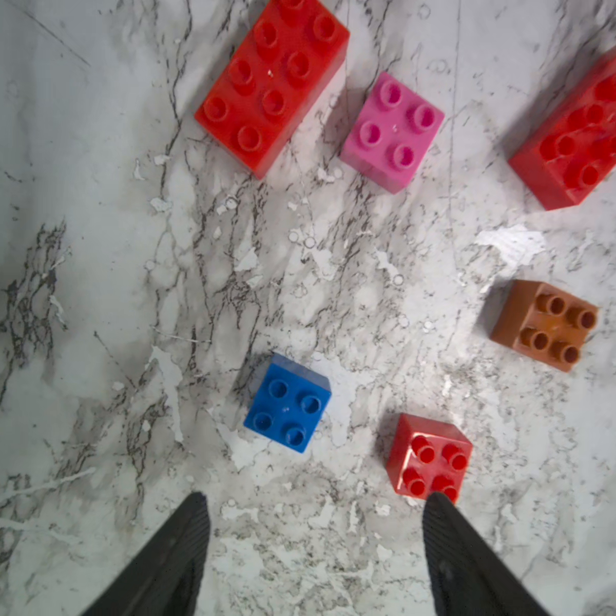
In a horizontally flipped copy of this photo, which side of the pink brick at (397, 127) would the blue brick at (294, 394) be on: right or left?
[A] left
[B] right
B

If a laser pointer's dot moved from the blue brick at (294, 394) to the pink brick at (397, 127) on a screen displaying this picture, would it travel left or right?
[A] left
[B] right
B

